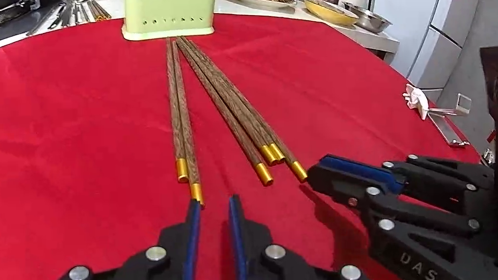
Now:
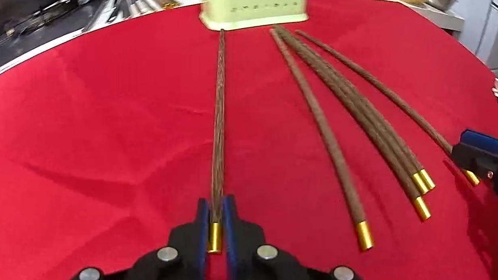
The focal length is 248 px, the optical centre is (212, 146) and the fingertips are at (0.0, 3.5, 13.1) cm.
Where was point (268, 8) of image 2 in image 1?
[176, 22]
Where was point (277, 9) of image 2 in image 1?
[183, 23]
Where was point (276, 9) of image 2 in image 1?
[183, 23]
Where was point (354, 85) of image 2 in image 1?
[228, 81]
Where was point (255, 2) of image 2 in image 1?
[165, 16]
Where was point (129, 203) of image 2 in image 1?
[32, 157]
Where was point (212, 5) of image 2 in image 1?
[127, 19]
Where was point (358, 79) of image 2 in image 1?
[234, 76]
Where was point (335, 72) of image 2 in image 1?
[212, 71]
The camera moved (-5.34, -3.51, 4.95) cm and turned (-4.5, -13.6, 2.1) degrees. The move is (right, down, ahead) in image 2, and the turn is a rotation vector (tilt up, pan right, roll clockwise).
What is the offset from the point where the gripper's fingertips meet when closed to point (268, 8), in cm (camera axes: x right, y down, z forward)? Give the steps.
In image 1: (176, 22)
Lens distortion: too large to triangulate
Estimated depth: about 27.1 cm
Right of the camera: about 7.0 cm
Down from the camera: about -17.5 cm
Offset = (right, down, depth) - fingertips = (7.0, -17.5, 27.1) - (0.0, 3.5, 13.1) = (7.0, -21.0, 14.0) cm
Between the fingers? no
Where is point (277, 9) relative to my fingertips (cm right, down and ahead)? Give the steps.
In image 1: (183, 23)
Lens distortion: too large to triangulate
Estimated depth: about 27.4 cm
Right of the camera: about 8.3 cm
Down from the camera: about -17.6 cm
Offset = (right, down, depth) - fingertips = (8.3, -17.6, 27.4) - (0.0, 3.5, 13.1) = (8.3, -21.1, 14.3) cm
Between the fingers? no
